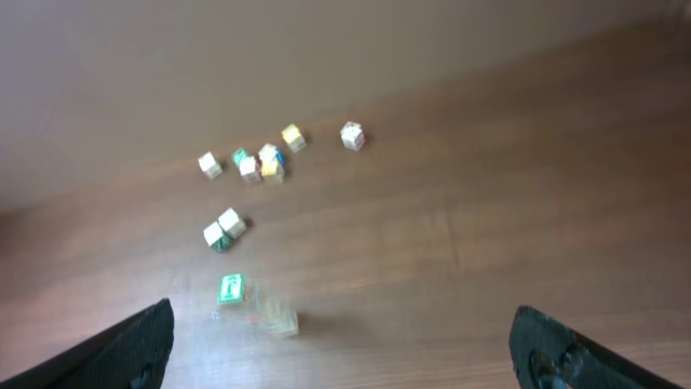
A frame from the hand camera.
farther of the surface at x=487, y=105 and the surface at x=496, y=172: surface at x=487, y=105
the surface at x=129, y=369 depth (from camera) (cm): 7.7
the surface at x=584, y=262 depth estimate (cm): 42.9
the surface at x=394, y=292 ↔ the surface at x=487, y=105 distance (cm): 37.5
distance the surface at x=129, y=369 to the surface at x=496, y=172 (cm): 54.8
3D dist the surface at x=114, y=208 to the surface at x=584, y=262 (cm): 88.1
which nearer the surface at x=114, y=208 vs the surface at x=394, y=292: surface at x=394, y=292
